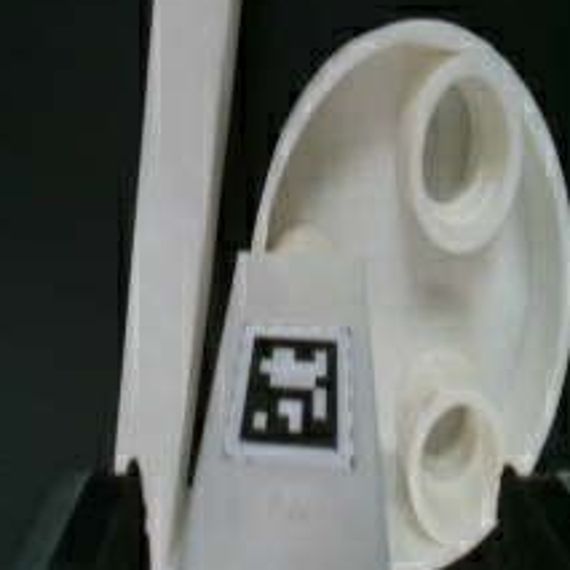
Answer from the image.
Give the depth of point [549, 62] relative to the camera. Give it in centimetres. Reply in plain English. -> From the viewpoint of this photo, point [549, 62] is 14.4 cm away.
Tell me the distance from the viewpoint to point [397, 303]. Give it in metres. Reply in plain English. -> The camera is separated from point [397, 303] by 0.153 m.
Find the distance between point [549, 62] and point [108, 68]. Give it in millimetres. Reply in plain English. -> Point [108, 68] lies at a distance from point [549, 62] of about 154 mm.
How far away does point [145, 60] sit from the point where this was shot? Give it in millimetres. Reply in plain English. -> The distance between the lens and point [145, 60] is 149 mm.
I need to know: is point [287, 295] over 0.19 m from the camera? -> no
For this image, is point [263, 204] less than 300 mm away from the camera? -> yes
